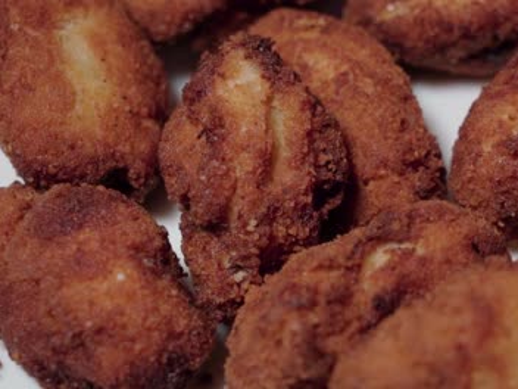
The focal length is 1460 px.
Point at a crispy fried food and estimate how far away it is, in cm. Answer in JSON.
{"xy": [249, 168], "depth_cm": 37.7}
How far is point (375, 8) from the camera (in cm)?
44.6
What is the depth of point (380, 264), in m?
0.36
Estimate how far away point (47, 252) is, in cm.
37.4
